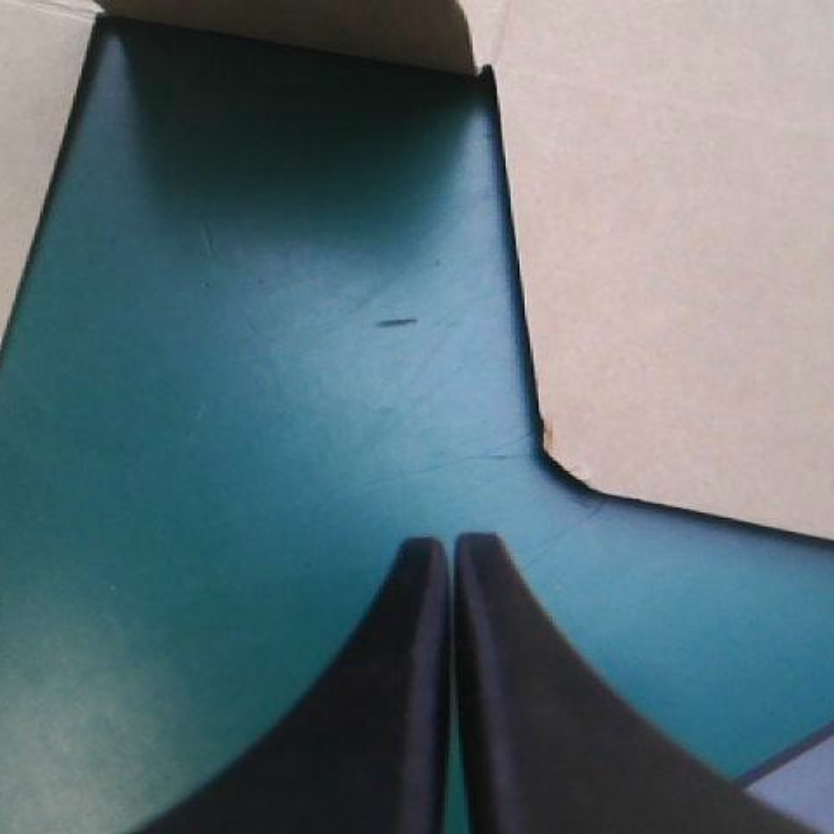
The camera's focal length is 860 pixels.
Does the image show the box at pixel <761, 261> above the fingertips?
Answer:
Yes.
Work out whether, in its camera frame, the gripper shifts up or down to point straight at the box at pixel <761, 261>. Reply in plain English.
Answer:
In my own camera frame, to point at the box at pixel <761, 261> I have to go up.
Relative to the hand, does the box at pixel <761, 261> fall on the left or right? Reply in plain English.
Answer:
With respect to the fingers, the box at pixel <761, 261> is located on the right.
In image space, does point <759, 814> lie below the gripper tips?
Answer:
Yes.
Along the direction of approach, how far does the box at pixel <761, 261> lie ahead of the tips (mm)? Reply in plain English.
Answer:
To be level with the box at pixel <761, 261>, the gripper must still advance 112 millimetres.
